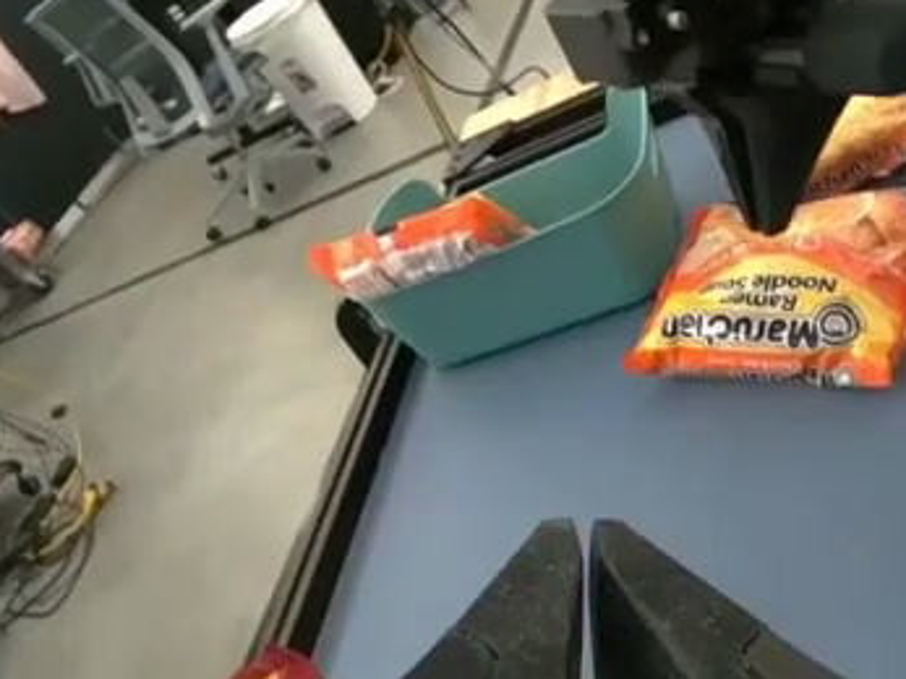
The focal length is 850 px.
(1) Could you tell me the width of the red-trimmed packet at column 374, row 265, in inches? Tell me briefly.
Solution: It measures about 1.4 inches.
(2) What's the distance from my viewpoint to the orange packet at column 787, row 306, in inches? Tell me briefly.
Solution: Approximately 15.0 inches.
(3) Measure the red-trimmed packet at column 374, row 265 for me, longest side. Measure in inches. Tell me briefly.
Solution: I'd say 4.6 inches.
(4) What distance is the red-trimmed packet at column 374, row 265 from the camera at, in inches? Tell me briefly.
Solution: Its depth is about 18.9 inches.
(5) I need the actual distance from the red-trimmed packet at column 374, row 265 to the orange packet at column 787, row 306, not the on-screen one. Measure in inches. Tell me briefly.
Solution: Around 8.9 inches, point to point.
